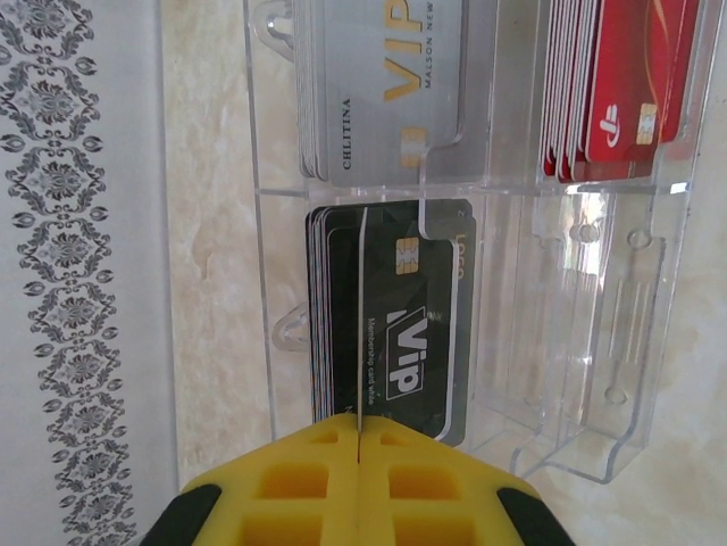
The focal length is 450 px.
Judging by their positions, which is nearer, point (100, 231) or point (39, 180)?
point (39, 180)

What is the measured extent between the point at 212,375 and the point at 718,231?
36.5cm

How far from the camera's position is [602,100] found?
4.47 inches

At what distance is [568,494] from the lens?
0.193 m

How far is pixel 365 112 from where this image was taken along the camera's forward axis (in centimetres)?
12.1

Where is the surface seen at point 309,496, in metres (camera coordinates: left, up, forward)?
(0.008, -0.036, 0.072)

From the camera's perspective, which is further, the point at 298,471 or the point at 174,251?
the point at 174,251

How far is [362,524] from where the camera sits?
5.5cm

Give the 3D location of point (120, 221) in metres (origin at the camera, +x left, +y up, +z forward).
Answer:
(0.214, 0.051, 0.405)

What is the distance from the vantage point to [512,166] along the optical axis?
0.586 ft

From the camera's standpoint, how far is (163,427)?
1.665 feet

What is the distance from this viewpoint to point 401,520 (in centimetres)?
5.7

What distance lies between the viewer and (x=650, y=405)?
165 millimetres

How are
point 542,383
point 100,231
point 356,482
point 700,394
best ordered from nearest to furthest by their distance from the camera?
point 356,482 < point 700,394 < point 542,383 < point 100,231

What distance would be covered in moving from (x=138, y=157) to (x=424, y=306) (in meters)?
0.351

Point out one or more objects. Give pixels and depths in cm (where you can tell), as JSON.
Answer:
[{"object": "credit card", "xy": [352, 330], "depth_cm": 13.3}, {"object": "clear plastic box", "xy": [613, 375]}]

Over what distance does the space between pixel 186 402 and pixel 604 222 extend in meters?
0.409

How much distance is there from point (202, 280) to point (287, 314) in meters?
0.110
